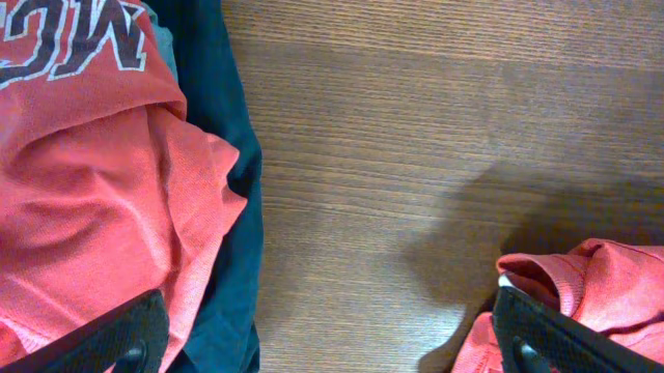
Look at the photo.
Which way the black garment @ x=220, y=350 moves to reach the cloth @ x=598, y=283, left or right in the image: right.
Along the image's vertical axis, the cloth @ x=598, y=283 is displaced from the black garment @ x=220, y=350 in this direction: up.
